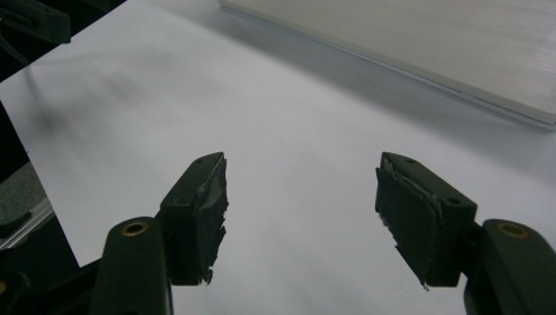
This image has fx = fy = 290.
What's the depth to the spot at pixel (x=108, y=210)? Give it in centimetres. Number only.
26.0
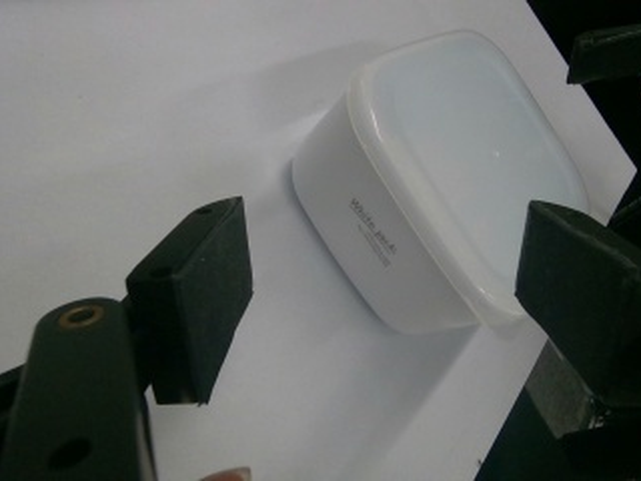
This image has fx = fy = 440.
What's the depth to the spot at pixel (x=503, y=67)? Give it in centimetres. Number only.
20.1
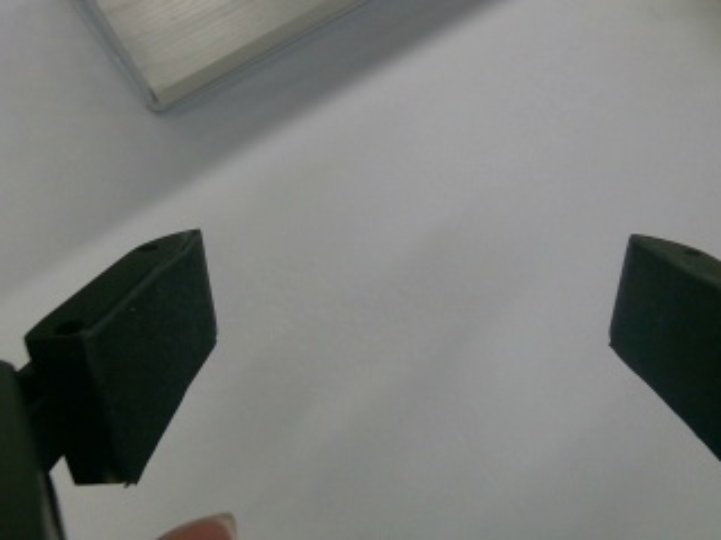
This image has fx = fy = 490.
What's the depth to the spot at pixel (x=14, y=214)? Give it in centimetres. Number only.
23.2
